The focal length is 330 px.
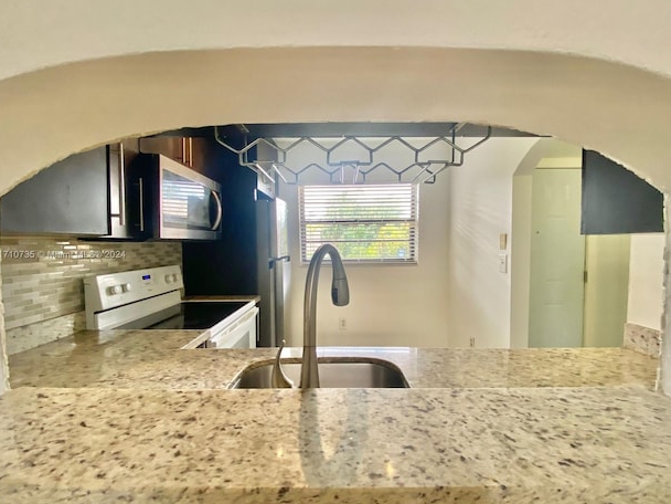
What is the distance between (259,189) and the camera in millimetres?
2472

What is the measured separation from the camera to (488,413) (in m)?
0.53

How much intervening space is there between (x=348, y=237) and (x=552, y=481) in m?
3.39

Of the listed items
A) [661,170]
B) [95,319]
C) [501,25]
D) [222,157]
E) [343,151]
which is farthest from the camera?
[343,151]

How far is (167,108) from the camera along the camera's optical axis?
0.51 m

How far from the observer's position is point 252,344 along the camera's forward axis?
7.67ft

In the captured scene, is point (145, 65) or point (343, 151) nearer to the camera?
point (145, 65)

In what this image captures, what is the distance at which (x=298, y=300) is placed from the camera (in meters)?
3.73

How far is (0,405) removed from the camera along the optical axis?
0.55m

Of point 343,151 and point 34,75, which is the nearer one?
point 34,75

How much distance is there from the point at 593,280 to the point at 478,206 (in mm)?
1020

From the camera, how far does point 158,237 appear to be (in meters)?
1.52

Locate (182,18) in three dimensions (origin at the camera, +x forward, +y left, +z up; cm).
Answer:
(38, 18, 27)

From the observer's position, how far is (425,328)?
3.74m

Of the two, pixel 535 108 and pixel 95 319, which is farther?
pixel 95 319

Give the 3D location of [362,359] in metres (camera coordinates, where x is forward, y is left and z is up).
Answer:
(1.18, -0.10, -0.39)

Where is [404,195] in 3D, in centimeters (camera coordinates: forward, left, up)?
(371, -78, 64)

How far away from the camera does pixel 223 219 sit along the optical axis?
2.53 m

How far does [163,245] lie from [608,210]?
2420 millimetres

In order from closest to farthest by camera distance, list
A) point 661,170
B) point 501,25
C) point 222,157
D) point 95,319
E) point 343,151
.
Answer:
point 501,25 < point 661,170 < point 95,319 < point 222,157 < point 343,151

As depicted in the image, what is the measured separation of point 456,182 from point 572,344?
1799 millimetres

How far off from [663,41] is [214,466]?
2.48 feet

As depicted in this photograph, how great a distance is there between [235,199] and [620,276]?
303 centimetres
